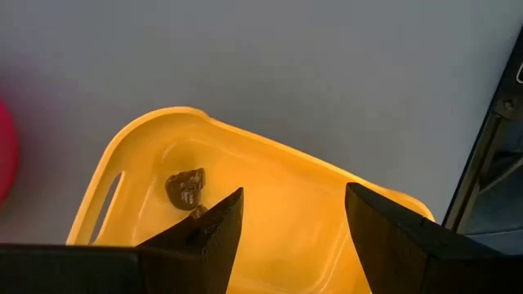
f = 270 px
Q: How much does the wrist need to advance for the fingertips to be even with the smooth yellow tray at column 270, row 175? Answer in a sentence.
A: Looking down the gripper's axis, the fingertips are behind the smooth yellow tray at column 270, row 175 by 5.5 centimetres.
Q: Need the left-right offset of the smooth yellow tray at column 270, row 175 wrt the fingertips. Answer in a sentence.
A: The sideways correction needed to align the end effector with the smooth yellow tray at column 270, row 175 is 0.6 centimetres left.
